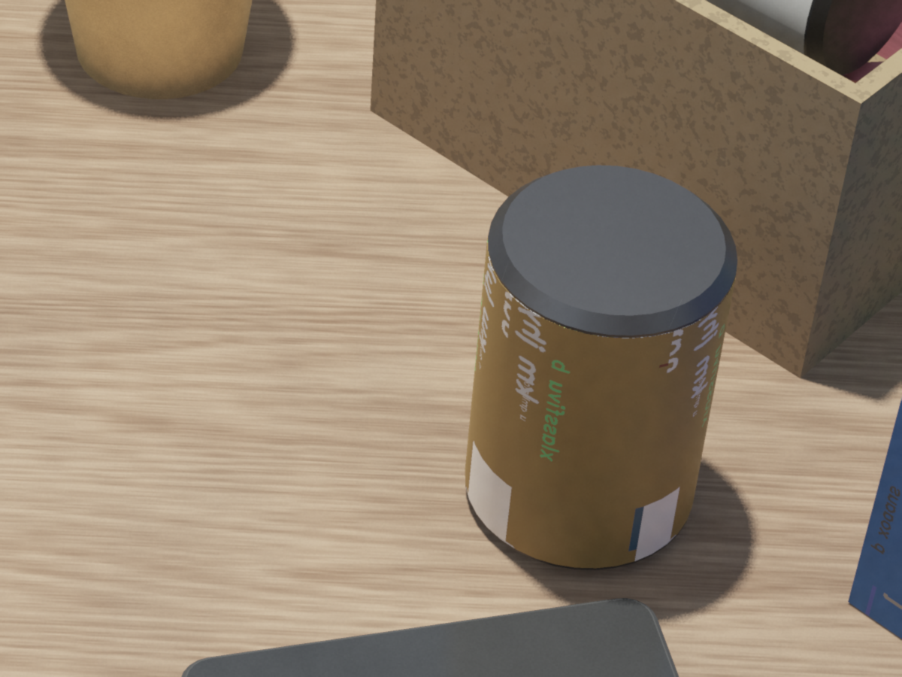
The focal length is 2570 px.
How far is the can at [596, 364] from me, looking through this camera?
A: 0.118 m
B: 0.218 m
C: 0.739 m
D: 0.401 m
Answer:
C
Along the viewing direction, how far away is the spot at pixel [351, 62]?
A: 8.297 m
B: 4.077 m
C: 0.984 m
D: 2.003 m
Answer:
C
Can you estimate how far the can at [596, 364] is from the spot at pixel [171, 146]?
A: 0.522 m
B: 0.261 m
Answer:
B
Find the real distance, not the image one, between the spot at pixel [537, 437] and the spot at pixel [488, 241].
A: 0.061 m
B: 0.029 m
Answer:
A
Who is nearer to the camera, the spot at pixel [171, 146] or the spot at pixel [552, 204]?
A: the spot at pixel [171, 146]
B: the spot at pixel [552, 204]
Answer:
B
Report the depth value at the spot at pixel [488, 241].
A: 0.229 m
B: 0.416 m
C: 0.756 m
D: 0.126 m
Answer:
C
